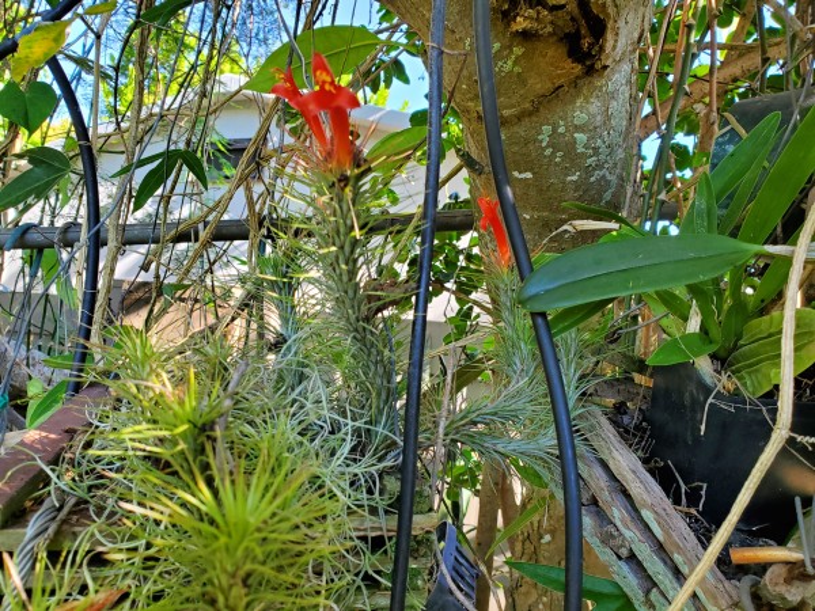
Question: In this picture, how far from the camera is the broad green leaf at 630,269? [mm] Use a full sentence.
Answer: The distance between the lens and the broad green leaf at 630,269 is 424 mm.

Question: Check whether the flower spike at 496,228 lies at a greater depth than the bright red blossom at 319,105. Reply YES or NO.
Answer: YES

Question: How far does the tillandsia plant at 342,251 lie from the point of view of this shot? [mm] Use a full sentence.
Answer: From the lens, the tillandsia plant at 342,251 is about 387 mm away.

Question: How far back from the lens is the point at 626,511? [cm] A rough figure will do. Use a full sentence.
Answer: The point at 626,511 appears at a camera distance of 50 cm.

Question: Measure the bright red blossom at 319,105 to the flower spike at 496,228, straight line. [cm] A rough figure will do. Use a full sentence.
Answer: The estimated distance from the flower spike at 496,228 to the bright red blossom at 319,105 is 19 cm.

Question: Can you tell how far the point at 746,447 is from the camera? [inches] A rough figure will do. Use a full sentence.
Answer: The depth of the point at 746,447 is 20 in.

